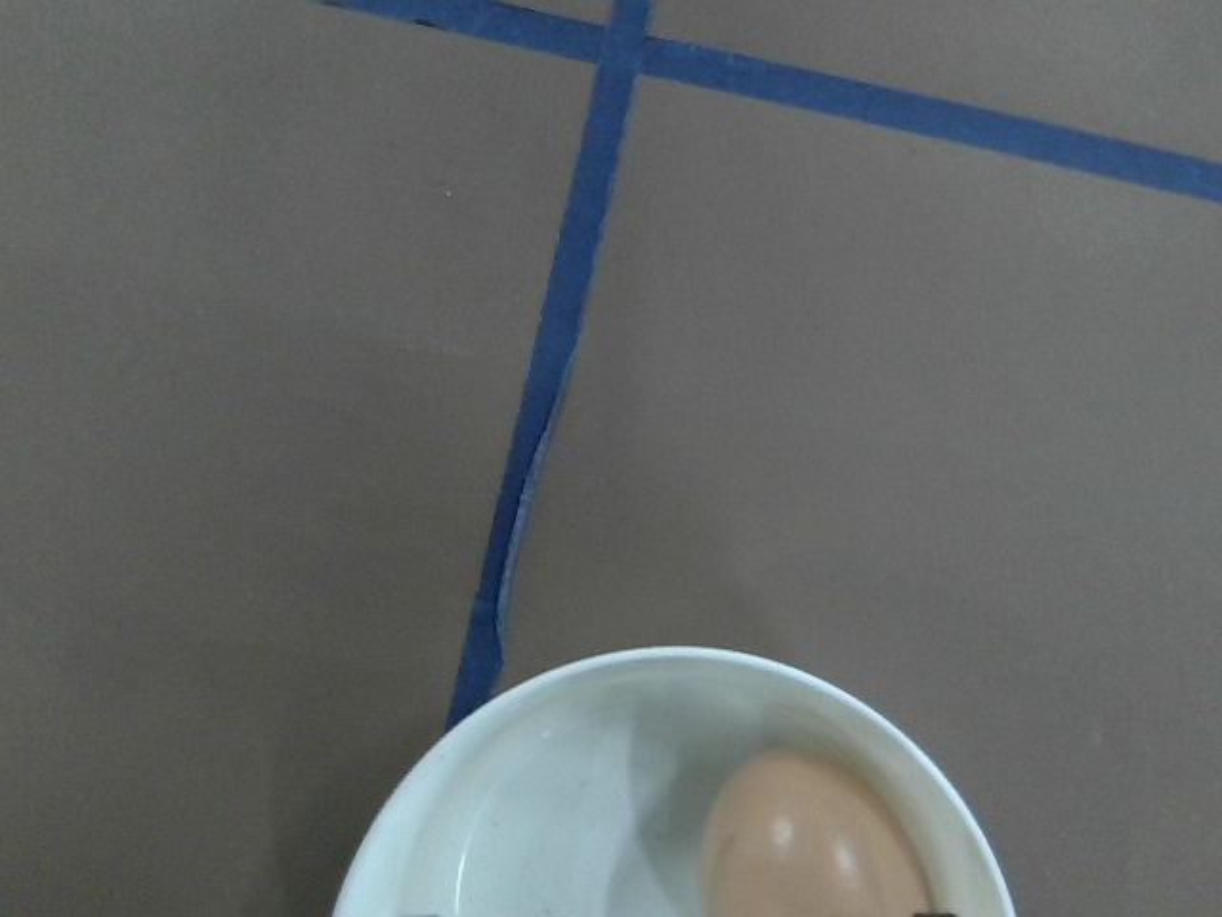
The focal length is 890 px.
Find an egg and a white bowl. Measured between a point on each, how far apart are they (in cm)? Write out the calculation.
Egg: pixel (812, 845), depth ~ 16.6 cm
White bowl: pixel (659, 660), depth ~ 15.8 cm
Difference in the image plane ~ 4.7 cm
Depth difference = 16.6 - 15.8 = 0.8 cm
Straight-line distance = sqrt(difference in the image plane**2 + depth difference**2) = sqrt(4.7**2 + 0.8**2) = 4.8 cm
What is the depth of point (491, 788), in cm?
18.9
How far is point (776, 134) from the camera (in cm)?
21.4
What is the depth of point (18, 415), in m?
0.203
